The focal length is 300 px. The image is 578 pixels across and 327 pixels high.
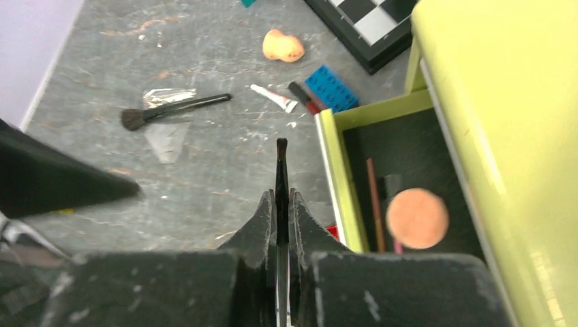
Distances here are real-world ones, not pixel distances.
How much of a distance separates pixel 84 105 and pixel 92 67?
73 mm

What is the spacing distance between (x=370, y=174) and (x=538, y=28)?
195 mm

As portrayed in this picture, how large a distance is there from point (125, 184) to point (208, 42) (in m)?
0.340

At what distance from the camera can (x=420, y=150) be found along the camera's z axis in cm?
31.8

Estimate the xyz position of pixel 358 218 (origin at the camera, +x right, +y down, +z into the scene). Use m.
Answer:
(0.074, 0.056, 0.304)

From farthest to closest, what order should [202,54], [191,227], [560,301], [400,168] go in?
1. [202,54]
2. [191,227]
3. [400,168]
4. [560,301]

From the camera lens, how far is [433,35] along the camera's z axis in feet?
0.597

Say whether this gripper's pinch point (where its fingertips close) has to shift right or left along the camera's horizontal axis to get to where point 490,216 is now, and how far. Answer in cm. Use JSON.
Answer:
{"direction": "right", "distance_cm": 11.3}

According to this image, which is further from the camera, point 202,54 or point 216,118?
point 202,54

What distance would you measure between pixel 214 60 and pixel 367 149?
27.4cm

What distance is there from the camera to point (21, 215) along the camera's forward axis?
177mm

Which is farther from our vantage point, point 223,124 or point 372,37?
point 223,124

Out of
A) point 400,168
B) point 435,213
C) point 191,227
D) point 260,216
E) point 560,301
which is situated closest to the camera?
point 260,216

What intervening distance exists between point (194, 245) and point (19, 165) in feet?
0.902

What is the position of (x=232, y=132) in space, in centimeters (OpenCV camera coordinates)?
(-7.9, -4.6, 42.0)

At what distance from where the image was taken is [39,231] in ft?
1.656

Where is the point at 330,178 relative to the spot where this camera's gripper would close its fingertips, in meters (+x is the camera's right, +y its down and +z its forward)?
(0.044, -0.003, 0.140)

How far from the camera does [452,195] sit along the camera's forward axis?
0.987ft

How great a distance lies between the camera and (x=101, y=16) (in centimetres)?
55.2

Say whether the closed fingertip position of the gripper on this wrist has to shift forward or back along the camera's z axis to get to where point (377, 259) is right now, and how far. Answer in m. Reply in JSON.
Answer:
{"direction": "back", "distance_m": 0.117}

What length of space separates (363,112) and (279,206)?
0.211 meters

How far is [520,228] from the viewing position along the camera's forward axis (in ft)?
0.489

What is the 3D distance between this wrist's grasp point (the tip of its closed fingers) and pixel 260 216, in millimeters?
45

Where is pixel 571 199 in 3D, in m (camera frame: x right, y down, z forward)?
(0.137, 0.017, 0.141)

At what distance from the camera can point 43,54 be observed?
591 millimetres

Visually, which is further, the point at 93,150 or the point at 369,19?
the point at 93,150

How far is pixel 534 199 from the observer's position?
148mm
